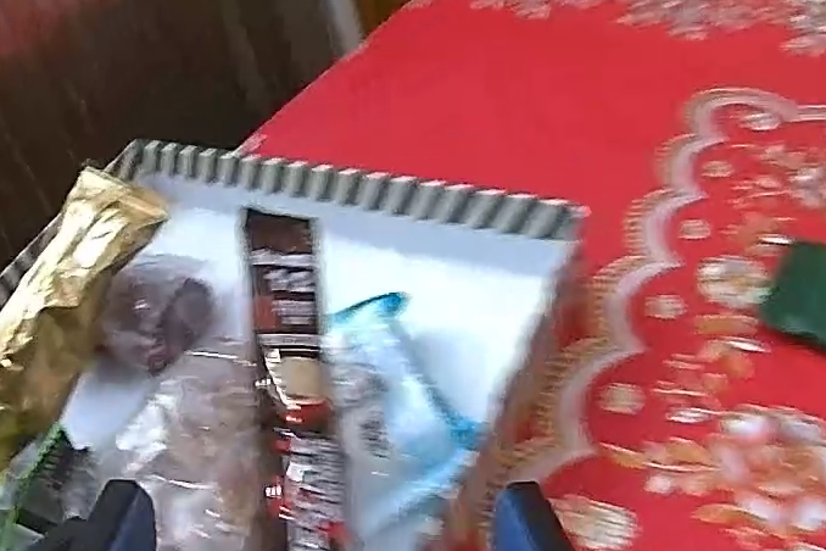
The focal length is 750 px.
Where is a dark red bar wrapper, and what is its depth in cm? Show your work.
Pixel: (300, 518)
Edge pixels: (264, 458), (341, 454)
Span in pixels = √((341 - 264)² + (458 - 454)²) = 77 px
Physical span ≈ 2.1 cm
Depth = focal length · physical span / span in pixels = 750 · 2.1 / 77 = 20.5 cm
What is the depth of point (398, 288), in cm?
29.2
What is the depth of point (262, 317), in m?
0.22
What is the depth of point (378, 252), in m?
0.31
